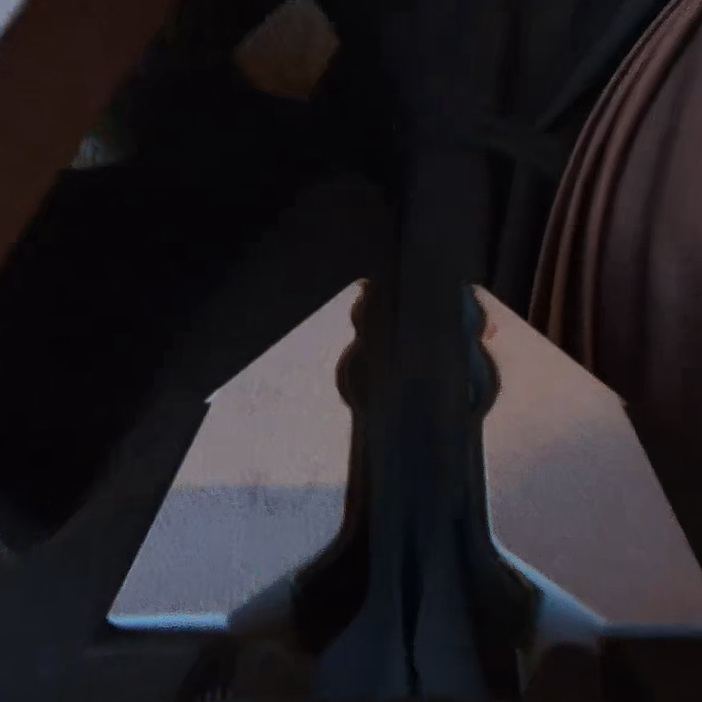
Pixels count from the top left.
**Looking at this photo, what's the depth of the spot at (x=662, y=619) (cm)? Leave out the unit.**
6.0

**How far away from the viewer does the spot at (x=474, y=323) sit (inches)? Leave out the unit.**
4.6

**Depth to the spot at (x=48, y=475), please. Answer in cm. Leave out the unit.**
21.0

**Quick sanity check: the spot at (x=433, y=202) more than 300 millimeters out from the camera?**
No.

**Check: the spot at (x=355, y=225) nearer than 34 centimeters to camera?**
Yes.

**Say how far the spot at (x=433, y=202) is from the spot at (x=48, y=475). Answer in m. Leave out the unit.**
0.156

